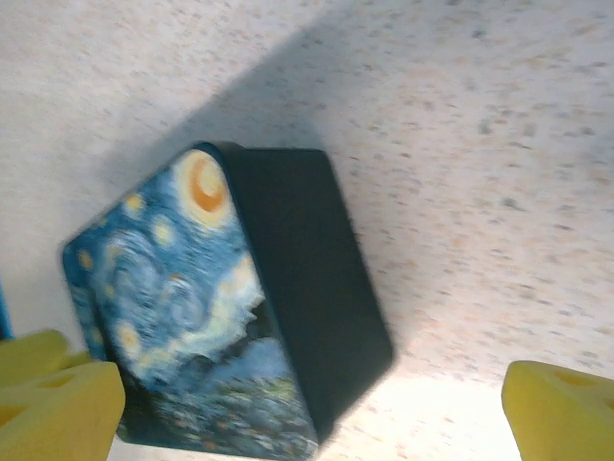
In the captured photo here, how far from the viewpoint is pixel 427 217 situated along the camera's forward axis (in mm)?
178

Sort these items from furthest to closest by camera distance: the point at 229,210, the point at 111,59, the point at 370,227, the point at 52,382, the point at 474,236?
the point at 111,59, the point at 370,227, the point at 474,236, the point at 229,210, the point at 52,382

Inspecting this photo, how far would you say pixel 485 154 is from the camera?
16.0 cm

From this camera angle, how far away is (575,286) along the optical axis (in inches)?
5.82

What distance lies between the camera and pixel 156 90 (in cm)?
28.2

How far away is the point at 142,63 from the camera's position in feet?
0.94

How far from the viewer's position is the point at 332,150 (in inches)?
7.96

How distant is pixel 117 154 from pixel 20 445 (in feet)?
1.00

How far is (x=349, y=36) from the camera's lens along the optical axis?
0.19 m

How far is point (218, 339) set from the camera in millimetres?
162

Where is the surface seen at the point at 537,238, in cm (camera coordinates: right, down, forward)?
(9.1, 0.3, 15.3)

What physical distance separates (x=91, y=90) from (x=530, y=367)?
0.38 metres

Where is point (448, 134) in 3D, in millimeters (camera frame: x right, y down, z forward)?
(60, -41, 167)

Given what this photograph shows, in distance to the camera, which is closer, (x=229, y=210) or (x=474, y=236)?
(x=229, y=210)

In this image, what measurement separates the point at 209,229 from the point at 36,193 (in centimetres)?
40.2

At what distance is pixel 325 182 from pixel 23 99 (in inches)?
16.15

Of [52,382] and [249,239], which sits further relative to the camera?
[249,239]

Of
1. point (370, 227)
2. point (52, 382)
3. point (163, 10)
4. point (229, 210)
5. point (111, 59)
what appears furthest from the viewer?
point (111, 59)

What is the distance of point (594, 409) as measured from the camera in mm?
66

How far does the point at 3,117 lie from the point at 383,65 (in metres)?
0.50

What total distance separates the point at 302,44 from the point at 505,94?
0.10 m

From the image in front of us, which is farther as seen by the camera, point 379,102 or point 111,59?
point 111,59

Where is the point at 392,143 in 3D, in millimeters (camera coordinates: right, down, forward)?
(40, -40, 182)
